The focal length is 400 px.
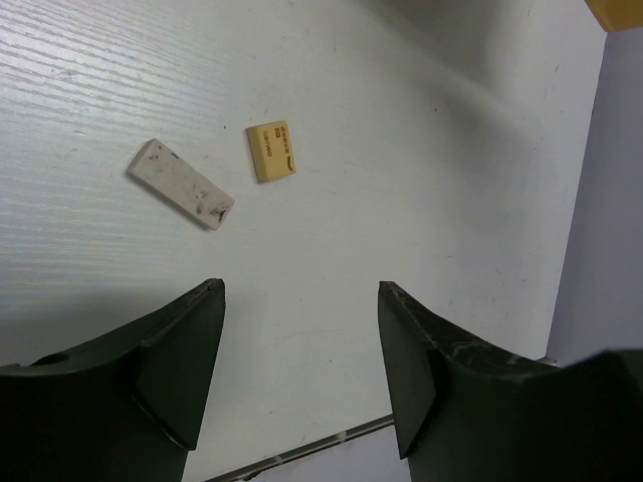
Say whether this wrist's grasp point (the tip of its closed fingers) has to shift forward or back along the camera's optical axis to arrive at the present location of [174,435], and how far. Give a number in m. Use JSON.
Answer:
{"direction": "back", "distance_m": 0.051}

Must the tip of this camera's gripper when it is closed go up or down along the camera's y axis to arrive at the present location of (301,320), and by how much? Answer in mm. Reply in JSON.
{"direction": "down", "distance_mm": 38}

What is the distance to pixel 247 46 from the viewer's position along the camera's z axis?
0.223 meters

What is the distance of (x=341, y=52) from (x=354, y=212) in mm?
112

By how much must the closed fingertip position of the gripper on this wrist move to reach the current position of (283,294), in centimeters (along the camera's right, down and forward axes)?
(-1.5, 1.7, 11.9)

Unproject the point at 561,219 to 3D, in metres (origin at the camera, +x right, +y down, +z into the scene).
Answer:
(0.375, -0.039, 0.593)

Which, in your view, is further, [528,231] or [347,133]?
[528,231]

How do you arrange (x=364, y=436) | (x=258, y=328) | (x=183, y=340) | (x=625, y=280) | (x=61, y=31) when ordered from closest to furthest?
(x=183, y=340) → (x=61, y=31) → (x=258, y=328) → (x=364, y=436) → (x=625, y=280)

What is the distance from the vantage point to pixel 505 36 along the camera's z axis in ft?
1.327

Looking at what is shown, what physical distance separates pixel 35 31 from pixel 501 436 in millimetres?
212

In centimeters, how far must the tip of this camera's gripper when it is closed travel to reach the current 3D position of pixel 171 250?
9.8

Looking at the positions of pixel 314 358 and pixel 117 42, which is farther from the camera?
pixel 314 358

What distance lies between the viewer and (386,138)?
31.0 centimetres

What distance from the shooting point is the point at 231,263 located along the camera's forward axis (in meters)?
0.239

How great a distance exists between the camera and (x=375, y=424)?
1.185ft

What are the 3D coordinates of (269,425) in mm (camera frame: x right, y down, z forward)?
(-31, 128, 279)

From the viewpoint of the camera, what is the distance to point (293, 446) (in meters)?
0.298

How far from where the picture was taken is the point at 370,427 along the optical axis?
14.04 inches

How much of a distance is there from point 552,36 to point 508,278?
0.300 meters

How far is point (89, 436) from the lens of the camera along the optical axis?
0.064 m

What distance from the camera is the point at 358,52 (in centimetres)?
27.8

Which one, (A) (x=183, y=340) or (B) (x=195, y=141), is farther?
(B) (x=195, y=141)

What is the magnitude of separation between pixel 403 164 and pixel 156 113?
0.202m

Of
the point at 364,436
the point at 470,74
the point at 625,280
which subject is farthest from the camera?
the point at 625,280

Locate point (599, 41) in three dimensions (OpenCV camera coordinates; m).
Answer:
(0.423, -0.302, 0.579)

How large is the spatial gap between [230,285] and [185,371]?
0.446ft

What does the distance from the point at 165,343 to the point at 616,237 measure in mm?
725
